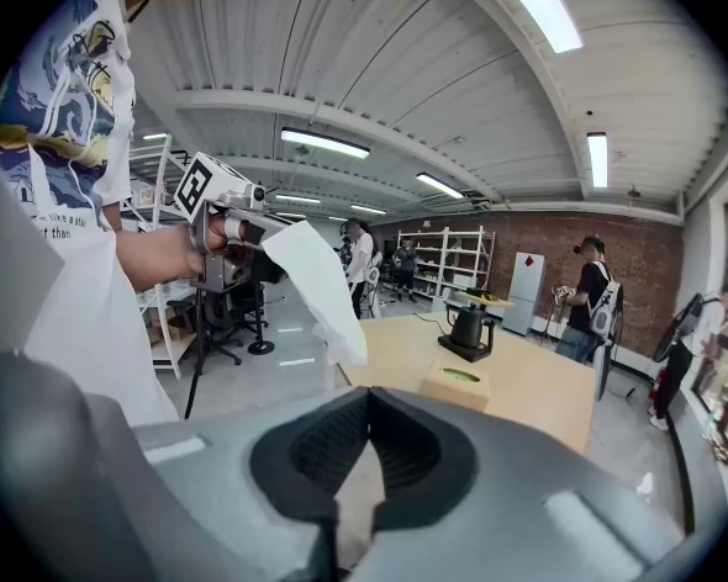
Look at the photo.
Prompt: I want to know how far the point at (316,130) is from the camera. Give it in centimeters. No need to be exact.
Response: 216 centimeters

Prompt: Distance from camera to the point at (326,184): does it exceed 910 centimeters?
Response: no

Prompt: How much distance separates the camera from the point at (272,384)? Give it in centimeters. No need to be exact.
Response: 138 centimeters

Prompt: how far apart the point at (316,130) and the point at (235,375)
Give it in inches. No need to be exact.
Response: 125 inches

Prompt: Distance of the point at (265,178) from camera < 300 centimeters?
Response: no

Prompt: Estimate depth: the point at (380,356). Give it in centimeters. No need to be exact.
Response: 65 centimeters

